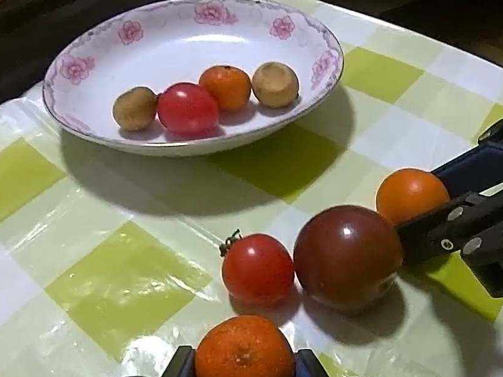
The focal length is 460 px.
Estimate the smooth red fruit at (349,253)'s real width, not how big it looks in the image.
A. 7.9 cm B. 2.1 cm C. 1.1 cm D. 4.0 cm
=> D
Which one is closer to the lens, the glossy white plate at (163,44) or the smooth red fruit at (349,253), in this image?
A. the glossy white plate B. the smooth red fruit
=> B
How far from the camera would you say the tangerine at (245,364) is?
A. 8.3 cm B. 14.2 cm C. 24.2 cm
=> B
